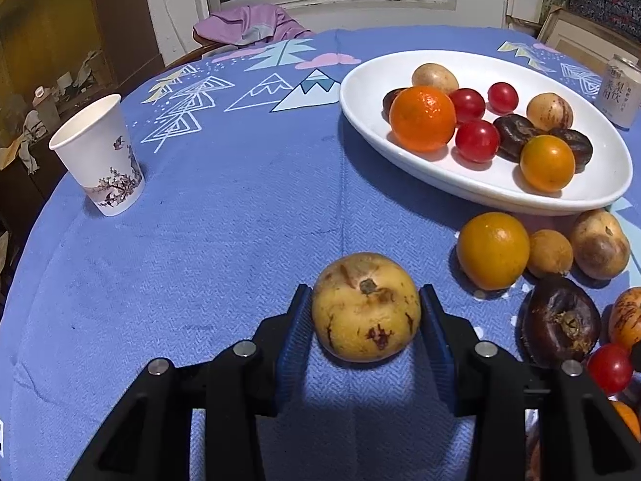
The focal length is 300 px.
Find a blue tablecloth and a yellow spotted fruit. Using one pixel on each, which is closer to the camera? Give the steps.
Blue tablecloth: pixel (234, 211), depth ≈ 18.4 cm
Yellow spotted fruit: pixel (367, 306), depth ≈ 10.1 cm
Comparison: 10.1 < 18.4
Closer to the camera: yellow spotted fruit
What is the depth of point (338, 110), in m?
0.266
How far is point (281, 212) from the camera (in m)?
0.182
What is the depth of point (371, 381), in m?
0.115
